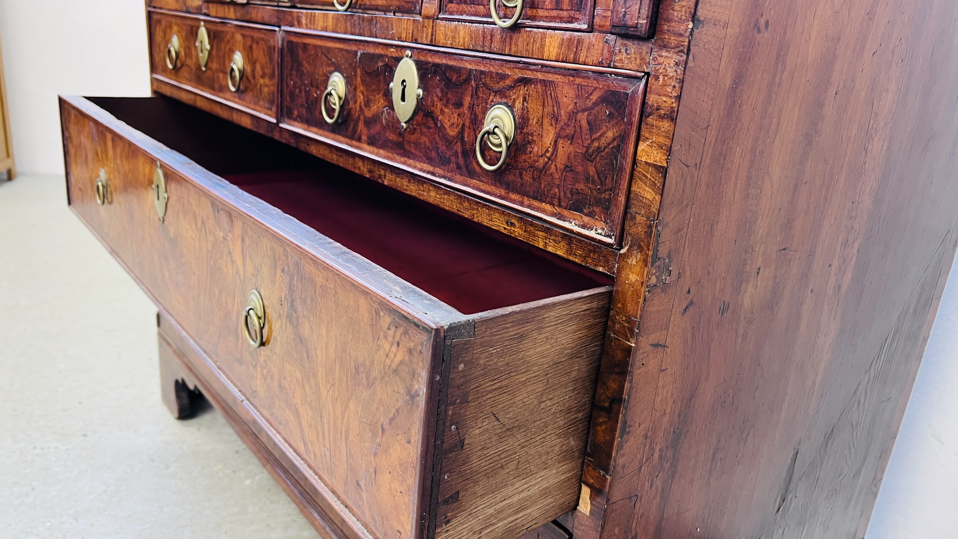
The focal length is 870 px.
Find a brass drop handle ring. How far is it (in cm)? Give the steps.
Position in the image: (496, 135)
Endpoints: (488, 170), (504, 104)
Apparent span = √((504 - 488)² + (170 - 104)²) = 68 px
Actual span ≈ 5.7 cm
Depth = focal length × actual span / apparent span = 870 × 5.7 / 68 = 72.9 cm
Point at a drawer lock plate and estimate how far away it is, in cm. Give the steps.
Position in the image: (405, 89)
Endpoints: (403, 128), (407, 51)
Apparent span = √((407 - 403)² + (128 - 51)²) = 77 px
Actual span ≈ 7.4 cm
Depth = focal length × actual span / apparent span = 870 × 7.4 / 77 = 83.6 cm
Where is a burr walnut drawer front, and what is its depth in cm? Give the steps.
Position in the image: (465, 117)
Endpoints: (284, 74), (631, 163)
Apparent span = √((631 - 284)² + (163 - 74)²) = 358 px
Actual span ≈ 31.2 cm
Depth = focal length × actual span / apparent span = 870 × 31.2 / 358 = 75.8 cm
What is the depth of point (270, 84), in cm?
105.9
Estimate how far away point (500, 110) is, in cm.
73.5
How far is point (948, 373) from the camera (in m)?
1.10
